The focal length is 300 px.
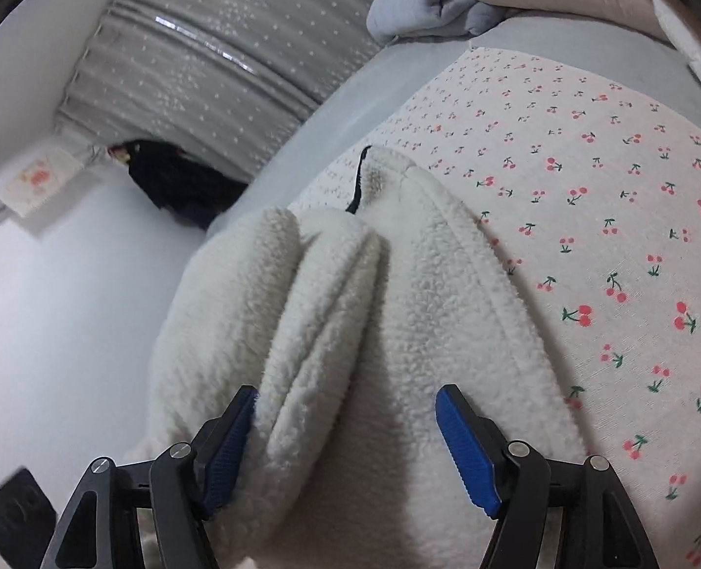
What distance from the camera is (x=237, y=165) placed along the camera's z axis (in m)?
2.381

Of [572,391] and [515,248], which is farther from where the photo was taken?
[515,248]

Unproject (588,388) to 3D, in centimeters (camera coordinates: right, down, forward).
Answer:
(12.1, 4.9, 11.1)

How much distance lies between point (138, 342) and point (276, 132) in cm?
188.6

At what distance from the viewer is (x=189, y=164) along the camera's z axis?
2134 mm

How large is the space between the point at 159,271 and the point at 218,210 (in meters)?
0.771

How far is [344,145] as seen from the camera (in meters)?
0.616

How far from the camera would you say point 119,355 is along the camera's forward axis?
136.9 centimetres

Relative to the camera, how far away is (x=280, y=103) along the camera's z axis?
2.059 m

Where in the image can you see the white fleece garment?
[347, 319]

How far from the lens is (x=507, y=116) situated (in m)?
0.254

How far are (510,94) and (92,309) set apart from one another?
2114 millimetres

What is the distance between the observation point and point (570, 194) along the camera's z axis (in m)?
0.166

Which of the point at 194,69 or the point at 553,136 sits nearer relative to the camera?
the point at 553,136

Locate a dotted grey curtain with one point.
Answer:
(210, 55)

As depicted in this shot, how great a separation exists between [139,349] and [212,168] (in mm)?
1596

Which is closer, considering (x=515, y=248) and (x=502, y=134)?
(x=515, y=248)

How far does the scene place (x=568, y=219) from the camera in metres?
0.161

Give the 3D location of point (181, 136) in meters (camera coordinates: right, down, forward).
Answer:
(-1.429, -1.301, 2.084)
